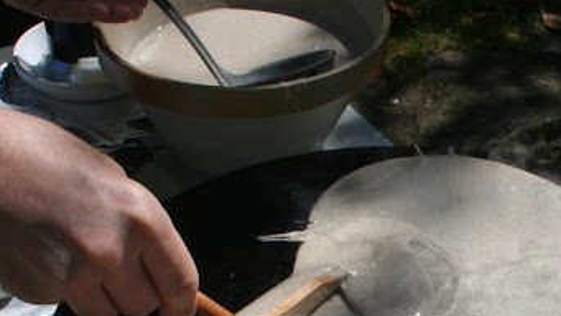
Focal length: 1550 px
(1) What's the distance from my viewpoint to the metal ladle at <219, 73> (centimetres)? Round it. Tell me briefly.
Solution: Depth: 111 cm.
(2) Estimate depth: the white and tan bowl at <252, 109>. [centimetres] Round it. Tell me briefly.
Solution: Close to 109 cm.
(3) Which is farther away in this picture, pixel <224, 277> or pixel <46, 188>? Tell me briefly.
Solution: Farther: pixel <224, 277>
